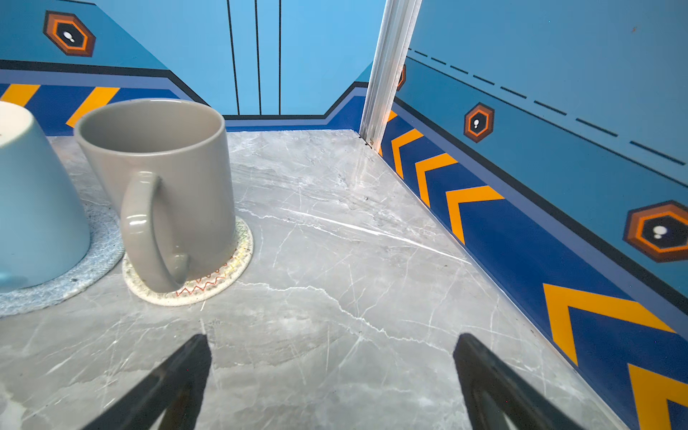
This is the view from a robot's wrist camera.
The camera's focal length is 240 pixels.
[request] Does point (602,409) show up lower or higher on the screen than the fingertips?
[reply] lower
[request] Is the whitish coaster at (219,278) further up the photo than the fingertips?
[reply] yes
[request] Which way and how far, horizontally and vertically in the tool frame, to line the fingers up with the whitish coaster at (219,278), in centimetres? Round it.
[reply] left: 10 centimetres and down: 6 centimetres
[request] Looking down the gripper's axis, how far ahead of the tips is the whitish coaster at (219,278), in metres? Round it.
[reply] approximately 0.10 metres
